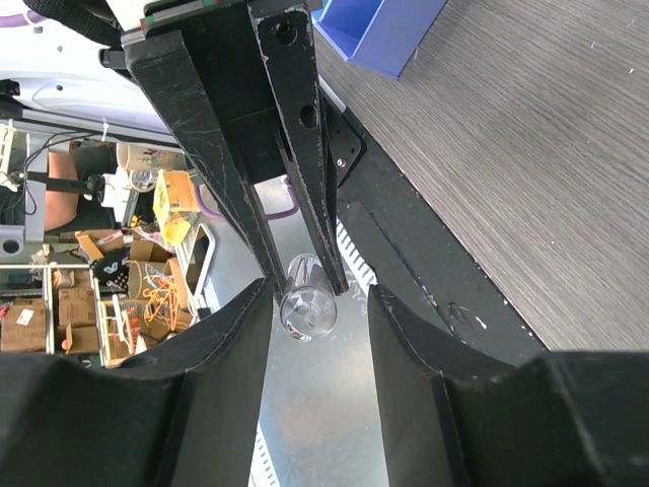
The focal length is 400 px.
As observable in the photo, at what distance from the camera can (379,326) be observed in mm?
112

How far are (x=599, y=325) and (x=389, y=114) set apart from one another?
28.2 cm

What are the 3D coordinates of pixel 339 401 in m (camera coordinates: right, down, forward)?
(0.016, 0.194, 0.487)

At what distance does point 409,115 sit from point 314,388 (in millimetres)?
360

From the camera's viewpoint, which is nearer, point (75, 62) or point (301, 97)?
point (301, 97)

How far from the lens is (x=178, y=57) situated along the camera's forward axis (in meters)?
0.141

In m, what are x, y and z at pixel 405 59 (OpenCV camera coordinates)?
(0.082, -0.190, 0.408)

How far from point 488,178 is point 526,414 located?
33.5 cm

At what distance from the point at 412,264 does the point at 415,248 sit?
0.017m

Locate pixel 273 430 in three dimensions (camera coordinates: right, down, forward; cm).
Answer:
(-8.1, 28.8, 60.7)

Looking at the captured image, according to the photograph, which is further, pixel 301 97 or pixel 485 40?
pixel 485 40

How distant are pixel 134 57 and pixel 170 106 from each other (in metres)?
0.019

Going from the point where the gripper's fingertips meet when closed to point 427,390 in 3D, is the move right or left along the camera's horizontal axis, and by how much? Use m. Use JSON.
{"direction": "right", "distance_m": 0.018}

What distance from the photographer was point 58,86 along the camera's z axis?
0.584 metres

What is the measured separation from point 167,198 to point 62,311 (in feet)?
11.923

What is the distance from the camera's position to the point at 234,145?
18.1cm

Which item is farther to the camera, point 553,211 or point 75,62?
point 75,62

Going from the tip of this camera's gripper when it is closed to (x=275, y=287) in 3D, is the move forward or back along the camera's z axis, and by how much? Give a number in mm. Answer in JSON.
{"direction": "forward", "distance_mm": 28}

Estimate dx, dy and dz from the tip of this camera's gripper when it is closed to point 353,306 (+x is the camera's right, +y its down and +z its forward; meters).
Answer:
(0.035, 0.057, 0.320)

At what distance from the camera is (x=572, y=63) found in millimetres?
290

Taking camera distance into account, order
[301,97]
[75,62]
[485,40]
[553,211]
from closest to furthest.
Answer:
[301,97] < [553,211] < [485,40] < [75,62]

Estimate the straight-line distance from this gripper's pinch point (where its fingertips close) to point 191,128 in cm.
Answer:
8.1

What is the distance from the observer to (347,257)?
1.574 ft

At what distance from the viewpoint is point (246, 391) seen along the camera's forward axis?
102 mm

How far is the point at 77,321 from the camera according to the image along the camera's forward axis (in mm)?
3679

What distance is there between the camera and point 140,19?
0.147 m

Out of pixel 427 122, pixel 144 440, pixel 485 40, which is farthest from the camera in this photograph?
pixel 427 122
